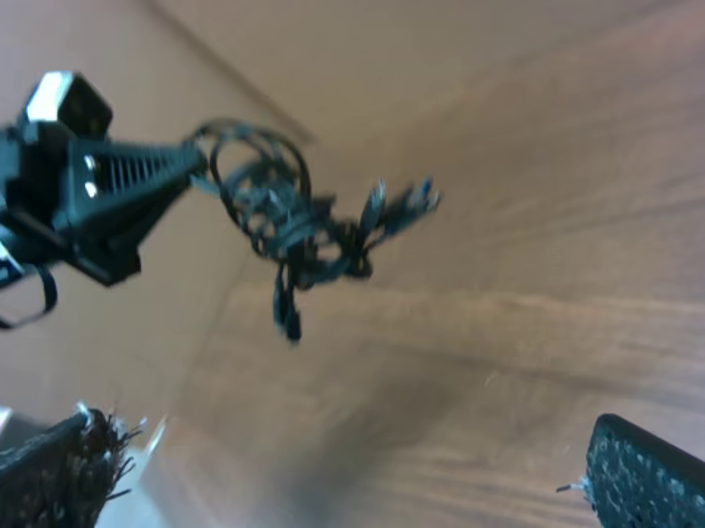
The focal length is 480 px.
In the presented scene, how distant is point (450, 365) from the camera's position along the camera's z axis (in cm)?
49.5

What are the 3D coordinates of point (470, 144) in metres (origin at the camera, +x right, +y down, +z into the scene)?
(0.164, -0.166, 0.658)

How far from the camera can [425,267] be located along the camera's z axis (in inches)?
23.68

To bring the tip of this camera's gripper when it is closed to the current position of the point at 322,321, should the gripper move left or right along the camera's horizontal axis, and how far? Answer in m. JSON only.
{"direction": "left", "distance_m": 0.045}

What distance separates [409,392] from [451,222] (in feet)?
0.728

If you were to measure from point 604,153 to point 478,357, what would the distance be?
0.247 metres

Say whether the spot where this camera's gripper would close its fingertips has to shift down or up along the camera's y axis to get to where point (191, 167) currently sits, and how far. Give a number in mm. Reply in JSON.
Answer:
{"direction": "up", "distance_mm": 91}

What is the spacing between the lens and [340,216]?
0.831 m

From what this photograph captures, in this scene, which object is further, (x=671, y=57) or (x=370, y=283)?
(x=370, y=283)

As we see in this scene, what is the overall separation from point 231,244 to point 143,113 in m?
0.312

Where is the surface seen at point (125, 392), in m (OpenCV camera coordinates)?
(-0.425, 0.241, 0.896)

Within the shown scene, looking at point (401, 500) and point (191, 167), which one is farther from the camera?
point (401, 500)

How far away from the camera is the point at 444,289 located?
55.6 centimetres

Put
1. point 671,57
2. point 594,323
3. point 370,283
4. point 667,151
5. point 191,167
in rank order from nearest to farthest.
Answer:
point 191,167
point 594,323
point 667,151
point 671,57
point 370,283

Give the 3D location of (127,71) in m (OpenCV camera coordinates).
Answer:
(-0.436, -0.373, 0.919)

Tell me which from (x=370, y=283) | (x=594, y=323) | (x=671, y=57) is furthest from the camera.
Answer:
(x=370, y=283)

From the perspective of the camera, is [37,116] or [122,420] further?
[122,420]

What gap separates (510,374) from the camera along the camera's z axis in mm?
439

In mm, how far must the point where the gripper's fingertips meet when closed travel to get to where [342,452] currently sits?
488

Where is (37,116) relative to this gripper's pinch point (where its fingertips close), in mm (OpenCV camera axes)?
(-201, -128, 207)

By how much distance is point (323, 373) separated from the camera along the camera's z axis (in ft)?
2.119

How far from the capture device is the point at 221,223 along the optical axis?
3.397 ft

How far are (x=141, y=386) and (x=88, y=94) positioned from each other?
71.9 cm

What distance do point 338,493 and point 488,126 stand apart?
50.0cm

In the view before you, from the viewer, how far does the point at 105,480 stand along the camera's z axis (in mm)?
88

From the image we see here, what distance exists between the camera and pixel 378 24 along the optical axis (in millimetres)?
730

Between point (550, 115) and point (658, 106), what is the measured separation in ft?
0.418
